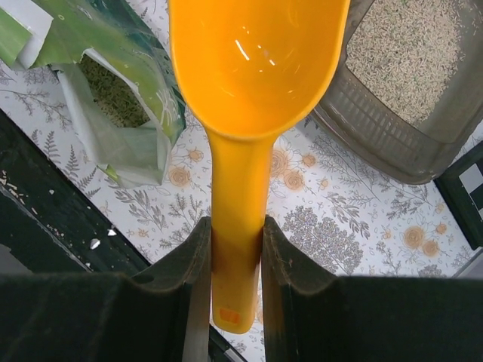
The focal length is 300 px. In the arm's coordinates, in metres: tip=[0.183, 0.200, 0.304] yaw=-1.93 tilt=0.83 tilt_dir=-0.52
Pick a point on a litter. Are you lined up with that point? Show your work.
Litter: at (404, 53)
Where the gripper would land, going straight down: (239, 222)
Error right in the image ≈ 0.291 m
Error up in the image ≈ 0.201 m
Image right, in the arm's axes = (cos(yaw), sin(yaw)) = (cos(-1.93), sin(-1.93)) = (-0.352, -0.936)
Image up, in the arm's axes = (-sin(yaw), cos(yaw)) = (0.936, -0.352)
Move = error right × image right + error up × image up = 0.291 × (-0.352, -0.936) + 0.201 × (0.936, -0.352) = (0.086, -0.343) m
Target = tip + move = (0.183, 0.200) + (0.086, -0.343) = (0.269, -0.143) m
Distance to move = √(0.086² + (-0.343)²) = 0.354 m
Lined up (within 0.02 m)? 0.354 ≥ 0.02, so no
